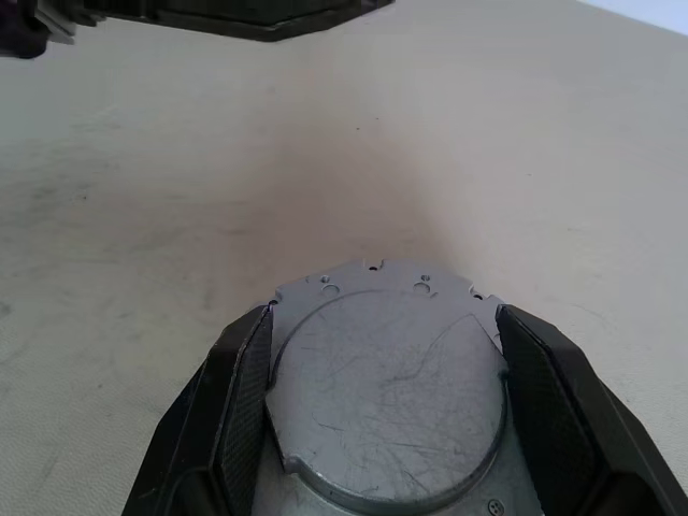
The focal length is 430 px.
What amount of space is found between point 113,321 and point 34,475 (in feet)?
0.17

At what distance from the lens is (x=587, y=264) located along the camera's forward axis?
182mm

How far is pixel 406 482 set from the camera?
0.07 m

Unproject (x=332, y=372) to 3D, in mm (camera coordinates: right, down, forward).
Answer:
(-2, 25, 91)

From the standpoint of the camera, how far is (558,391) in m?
0.07

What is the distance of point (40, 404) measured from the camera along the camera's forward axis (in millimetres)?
123

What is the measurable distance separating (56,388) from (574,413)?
139 millimetres

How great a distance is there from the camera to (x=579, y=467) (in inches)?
2.60

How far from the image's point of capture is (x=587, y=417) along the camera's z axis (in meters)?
0.07

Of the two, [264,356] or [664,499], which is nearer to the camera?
[664,499]

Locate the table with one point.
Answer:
(162, 194)

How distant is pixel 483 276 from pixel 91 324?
0.15m

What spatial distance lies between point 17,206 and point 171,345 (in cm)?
11.6

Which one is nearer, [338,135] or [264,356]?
[264,356]

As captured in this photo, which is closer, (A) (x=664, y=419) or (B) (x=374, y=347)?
(B) (x=374, y=347)

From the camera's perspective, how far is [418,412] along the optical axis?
85 mm

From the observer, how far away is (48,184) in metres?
0.20

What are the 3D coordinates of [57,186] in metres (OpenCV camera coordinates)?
(-0.137, -0.035, 0.203)
